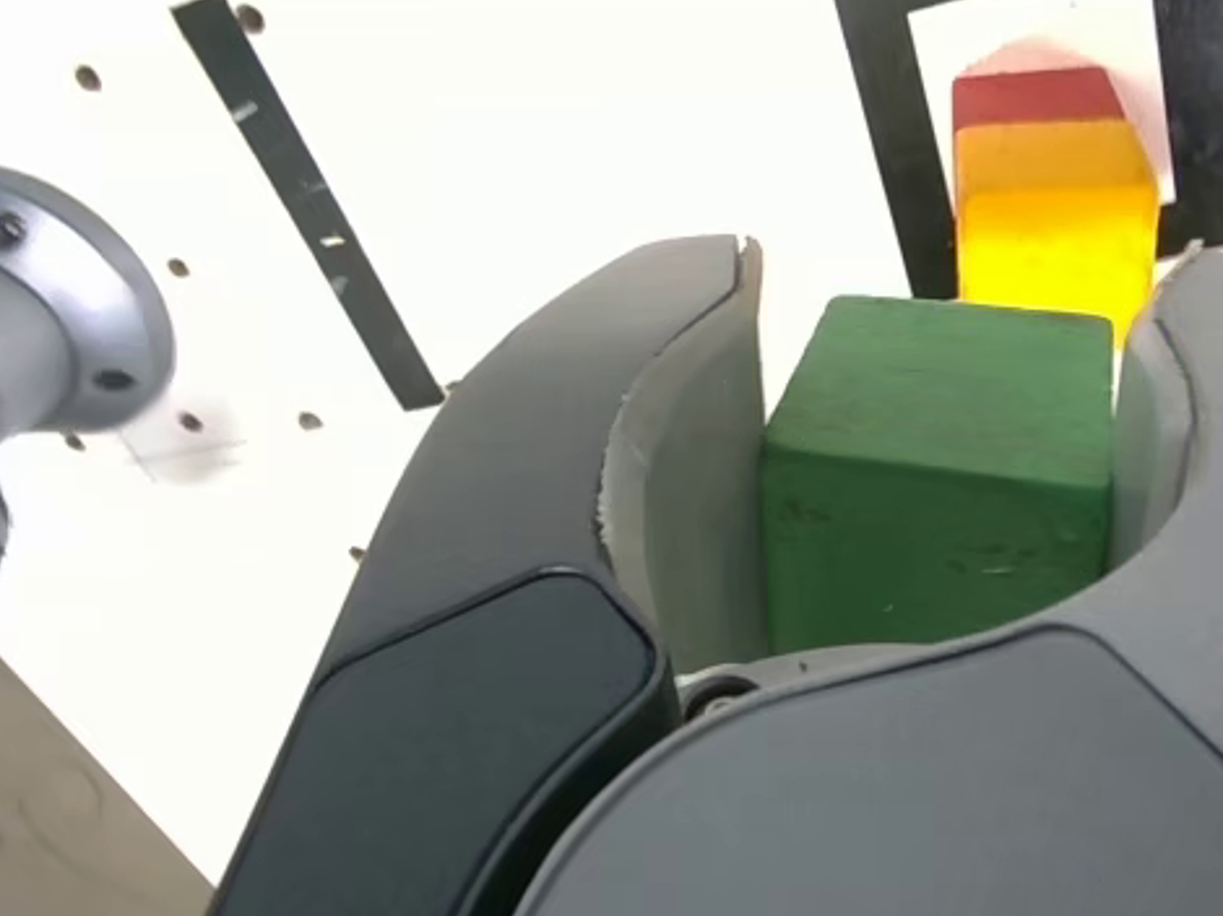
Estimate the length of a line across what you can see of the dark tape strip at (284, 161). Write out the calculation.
Physical size ~ 14.9 cm
Edges: (195, 1), (421, 408)
Size in the image = sqrt((421 - 195)**2 + (408 - 1)**2) = 466 px
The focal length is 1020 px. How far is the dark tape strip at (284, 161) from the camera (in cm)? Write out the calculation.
Distance = focal length * physical size / size in the image = 1020 * 14.9 / 466 = 32.6 cm
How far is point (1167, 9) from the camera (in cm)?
26.1
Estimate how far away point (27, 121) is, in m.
0.33
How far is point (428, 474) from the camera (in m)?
0.09
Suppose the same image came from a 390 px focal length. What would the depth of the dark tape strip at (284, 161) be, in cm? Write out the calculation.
Distance = focal length * physical size / size in the image = 390 * 14.9 / 466 = 12.5 cm
